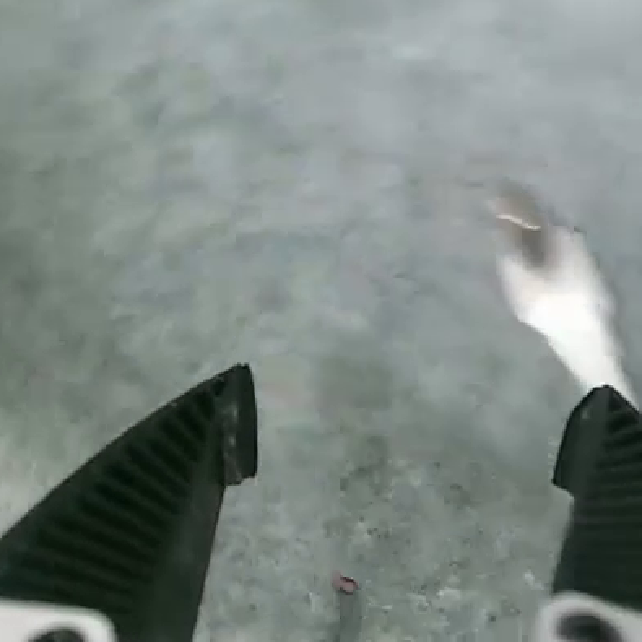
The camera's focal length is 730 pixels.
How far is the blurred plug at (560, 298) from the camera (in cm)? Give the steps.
Actual size ≈ 1.9 cm
Edge pixels: (517, 320), (603, 278)
Size in the image = sqrt((603 - 517)^2 + (320 - 278)^2) = 96 px
Distance from the camera = focal length * actual size / size in the image = 730 * 1.9 / 96 = 14.4 cm
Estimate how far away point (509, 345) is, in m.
0.16
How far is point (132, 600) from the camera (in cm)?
8.2
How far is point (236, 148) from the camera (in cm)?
14.4
